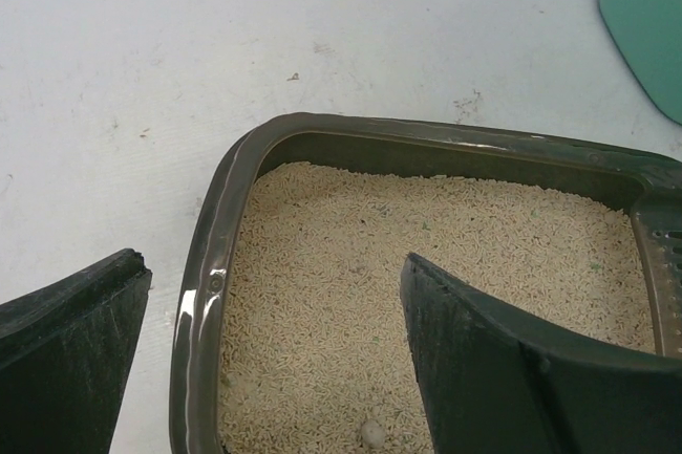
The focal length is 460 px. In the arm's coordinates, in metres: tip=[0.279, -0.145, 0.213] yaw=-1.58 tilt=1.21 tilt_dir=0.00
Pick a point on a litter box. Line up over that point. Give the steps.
Litter box: pixel (676, 201)
Going straight down, the gripper lands at: (282, 315)
Error right in the picture ≈ 0.249 m
Error up in the picture ≈ 0.066 m
Picture right, in the arm's axes = (cos(yaw), sin(yaw)) = (cos(-1.58), sin(-1.58)) = (-0.009, -1.000)
Picture up, in the arm's axes = (-sin(yaw), cos(yaw)) = (1.000, -0.009)
Move = error right × picture right + error up × picture up = 0.249 × (-0.009, -1.000) + 0.066 × (1.000, -0.009) = (0.064, -0.250) m
Goal = tip + move = (0.279, -0.145) + (0.064, -0.250) = (0.343, -0.395) m
Length of the move = √(0.064² + (-0.250)²) = 0.258 m
Lined up before the move (within 0.02 m)? 0.258 ≥ 0.02, so no
